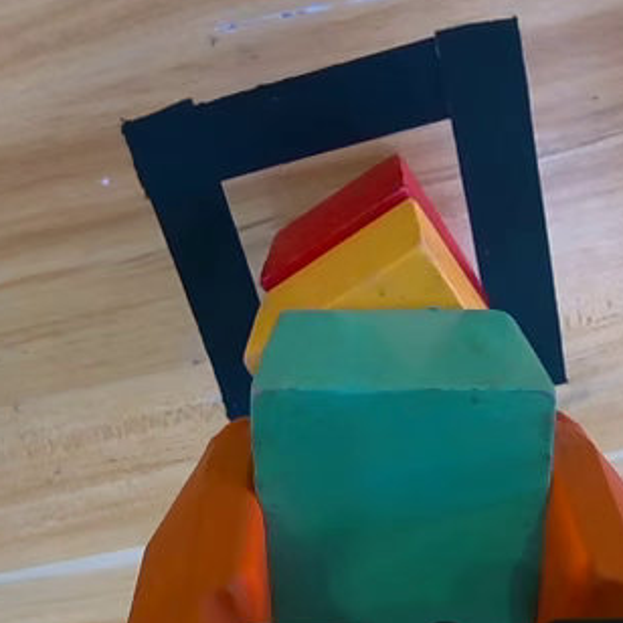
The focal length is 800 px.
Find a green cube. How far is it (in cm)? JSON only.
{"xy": [405, 421], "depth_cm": 10.6}
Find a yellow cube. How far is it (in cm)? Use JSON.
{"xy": [395, 263], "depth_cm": 14.0}
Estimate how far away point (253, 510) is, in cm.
11.1
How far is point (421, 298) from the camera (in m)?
0.14
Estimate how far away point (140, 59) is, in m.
0.20
